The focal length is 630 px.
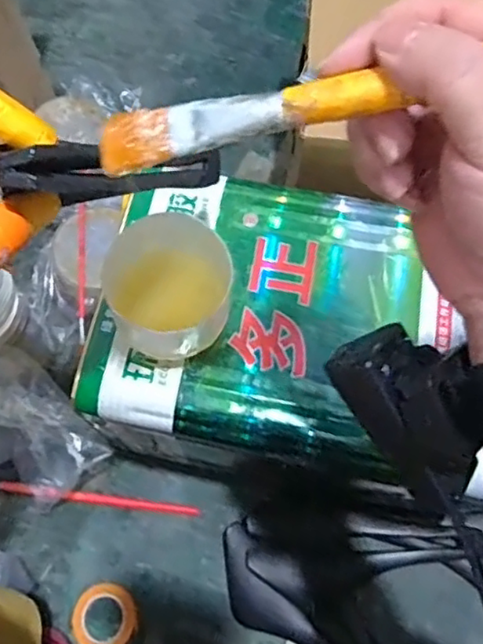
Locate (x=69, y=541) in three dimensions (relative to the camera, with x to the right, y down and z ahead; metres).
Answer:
(-0.184, 0.231, 0.686)

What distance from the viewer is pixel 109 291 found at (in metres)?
0.495

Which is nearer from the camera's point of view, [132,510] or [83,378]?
[83,378]

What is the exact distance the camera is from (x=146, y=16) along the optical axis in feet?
2.870

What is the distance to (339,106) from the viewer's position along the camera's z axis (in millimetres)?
205

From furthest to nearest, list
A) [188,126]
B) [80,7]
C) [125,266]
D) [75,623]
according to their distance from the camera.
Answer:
[80,7]
[75,623]
[125,266]
[188,126]

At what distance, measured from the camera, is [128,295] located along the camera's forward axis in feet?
1.634

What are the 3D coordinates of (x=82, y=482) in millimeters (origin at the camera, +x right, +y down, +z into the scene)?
(-175, 175, 702)

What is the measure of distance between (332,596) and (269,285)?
33.0cm

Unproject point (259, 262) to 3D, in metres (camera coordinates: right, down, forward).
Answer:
(0.014, -0.050, 0.517)

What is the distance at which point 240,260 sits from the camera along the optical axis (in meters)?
0.527

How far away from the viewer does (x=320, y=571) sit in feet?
2.135

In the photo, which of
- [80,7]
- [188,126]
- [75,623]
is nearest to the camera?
[188,126]

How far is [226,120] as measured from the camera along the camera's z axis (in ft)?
0.714

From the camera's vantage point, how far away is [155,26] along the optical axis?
872mm

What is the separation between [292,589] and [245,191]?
39.4 cm

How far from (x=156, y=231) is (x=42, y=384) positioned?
225 millimetres

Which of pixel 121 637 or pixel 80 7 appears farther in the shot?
pixel 80 7

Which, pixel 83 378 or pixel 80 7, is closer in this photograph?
pixel 83 378

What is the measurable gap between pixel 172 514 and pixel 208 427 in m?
0.234

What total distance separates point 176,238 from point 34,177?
0.863ft

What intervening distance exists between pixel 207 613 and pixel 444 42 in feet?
2.049

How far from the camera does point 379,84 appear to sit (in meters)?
0.200
